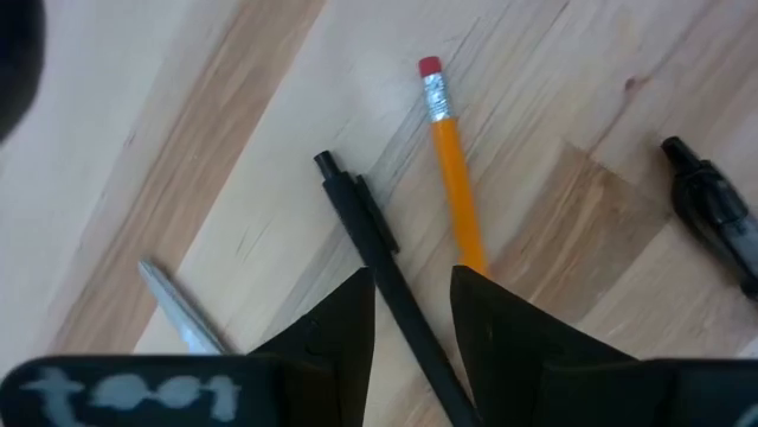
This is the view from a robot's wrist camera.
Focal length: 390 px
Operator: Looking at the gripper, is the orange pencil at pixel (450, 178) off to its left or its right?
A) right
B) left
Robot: A) right
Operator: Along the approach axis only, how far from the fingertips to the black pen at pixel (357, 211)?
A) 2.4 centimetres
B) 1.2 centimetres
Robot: A) 2.4 centimetres
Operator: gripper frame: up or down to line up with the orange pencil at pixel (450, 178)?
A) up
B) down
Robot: A) up
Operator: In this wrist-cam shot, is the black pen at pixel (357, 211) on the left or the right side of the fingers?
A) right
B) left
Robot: B) left
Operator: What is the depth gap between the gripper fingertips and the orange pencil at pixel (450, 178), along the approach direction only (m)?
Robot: 0.021 metres
